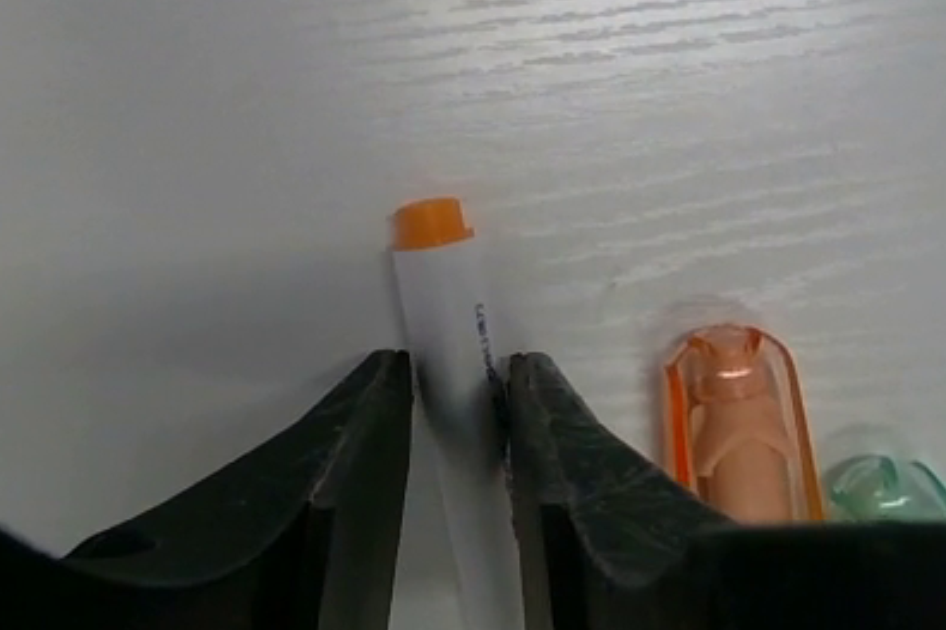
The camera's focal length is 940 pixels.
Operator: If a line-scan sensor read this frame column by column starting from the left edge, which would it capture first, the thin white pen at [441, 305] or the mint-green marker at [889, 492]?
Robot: the thin white pen
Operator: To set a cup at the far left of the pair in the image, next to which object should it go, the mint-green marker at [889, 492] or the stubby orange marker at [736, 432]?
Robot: the stubby orange marker
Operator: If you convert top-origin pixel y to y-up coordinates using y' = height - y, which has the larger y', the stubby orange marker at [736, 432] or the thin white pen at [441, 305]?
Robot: the thin white pen
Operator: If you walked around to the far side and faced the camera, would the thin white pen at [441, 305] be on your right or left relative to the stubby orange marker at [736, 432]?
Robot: right
